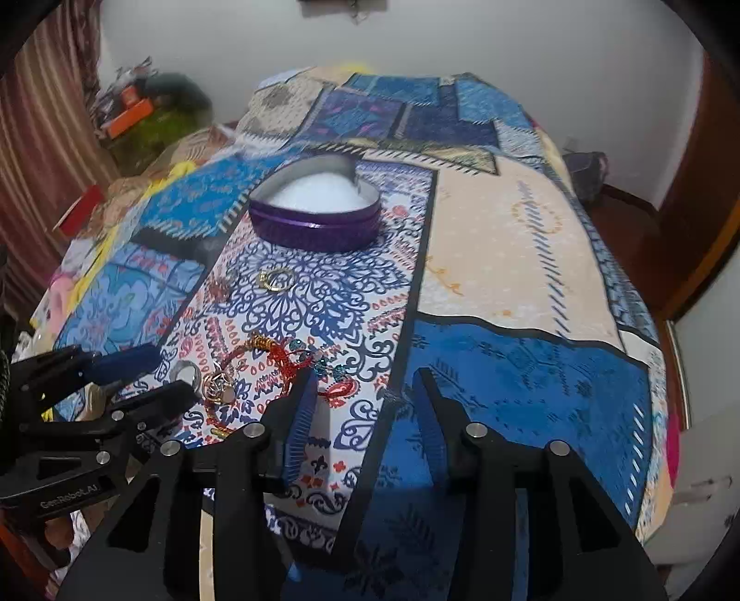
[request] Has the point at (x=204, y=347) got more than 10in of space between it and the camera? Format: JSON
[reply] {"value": false}
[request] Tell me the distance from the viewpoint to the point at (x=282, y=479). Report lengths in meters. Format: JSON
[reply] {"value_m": 0.061}
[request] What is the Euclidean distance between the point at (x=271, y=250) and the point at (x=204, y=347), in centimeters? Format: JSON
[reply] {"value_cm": 9.0}
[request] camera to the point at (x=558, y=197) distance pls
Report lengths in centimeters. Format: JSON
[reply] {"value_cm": 25.5}
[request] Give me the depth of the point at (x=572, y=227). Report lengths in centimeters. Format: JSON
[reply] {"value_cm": 21.9}
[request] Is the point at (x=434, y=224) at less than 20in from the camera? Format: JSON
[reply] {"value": true}
